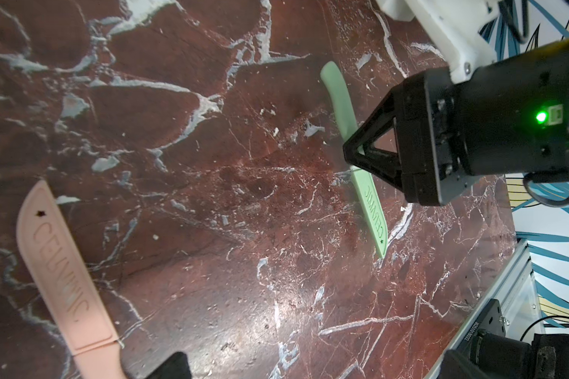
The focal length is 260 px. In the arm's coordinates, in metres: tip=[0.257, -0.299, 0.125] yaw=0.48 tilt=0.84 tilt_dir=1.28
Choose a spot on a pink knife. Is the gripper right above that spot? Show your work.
Pink knife: at (67, 281)
Where the gripper would land: (219, 305)
Error right in the picture ≈ -0.079 m
Error up in the picture ≈ 0.023 m
Picture right, in the arm's axes = (cos(yaw), sin(yaw)) = (cos(0.48), sin(0.48)) = (0.887, 0.462)
Picture up, in the arm's axes = (-sin(yaw), cos(yaw)) = (-0.462, 0.887)
Move = error right × picture right + error up × picture up = -0.079 × (0.887, 0.462) + 0.023 × (-0.462, 0.887) = (-0.081, -0.016) m
Goal = tip + move = (0.257, -0.299) + (-0.081, -0.016) = (0.176, -0.315) m
Distance to move = √((-0.081)² + (-0.016)²) = 0.083 m
Lined up (within 0.02 m)? 0.083 ≥ 0.02, so no
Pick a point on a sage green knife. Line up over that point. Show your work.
Sage green knife: at (369, 204)
Where the gripper would land: (219, 305)
Error right in the picture ≈ 0.140 m
Error up in the picture ≈ 0.077 m
Picture right, in the arm's axes = (cos(yaw), sin(yaw)) = (cos(0.48), sin(0.48)) = (0.887, 0.462)
Picture up, in the arm's axes = (-sin(yaw), cos(yaw)) = (-0.462, 0.887)
Move = error right × picture right + error up × picture up = 0.140 × (0.887, 0.462) + 0.077 × (-0.462, 0.887) = (0.089, 0.133) m
Goal = tip + move = (0.257, -0.299) + (0.089, 0.133) = (0.346, -0.166) m
Distance to move = √(0.089² + 0.133²) = 0.160 m
Lined up already (within 0.02 m)? 0.160 ≥ 0.02, so no
